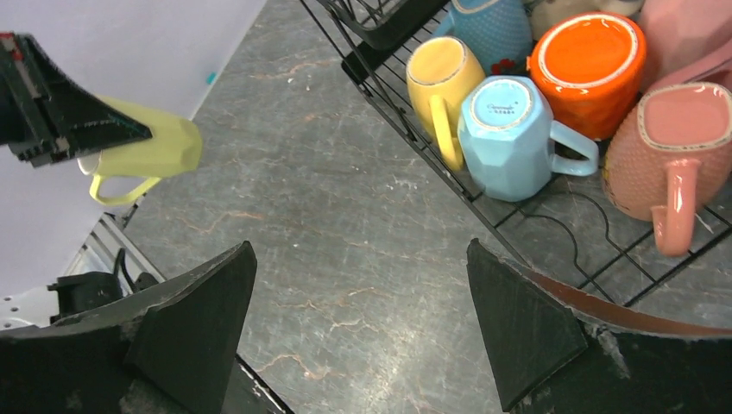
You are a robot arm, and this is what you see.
Operator: Which of the pink mug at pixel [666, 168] or the pale yellow cup at pixel [445, 73] leaves more empty space between itself and the top of the image? Return JSON.
Robot: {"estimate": "the pink mug"}
Operator: If a horizontal line sweeps up the photo from its bottom edge, which would it touch first, the pink mug or the pale yellow cup at pixel [445, 73]? Return JSON.
Robot: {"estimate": "the pink mug"}
Operator: From the viewpoint of someone standing in front of the camera but facing toward the lens, on which side, right or left, does the pale yellow cup at pixel [445, 73] sit relative to the pink mug? Return JSON.
Robot: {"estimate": "right"}
Operator: If the pale yellow cup at pixel [445, 73] were removed, would the number of items to the left of the gripper, from the camera's view, go down? Return JSON.
Robot: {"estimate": "no"}
Operator: Camera's-eye view: which sideways move, left or right, would carry the gripper clear of the pink mug? Return JSON.
Robot: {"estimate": "left"}
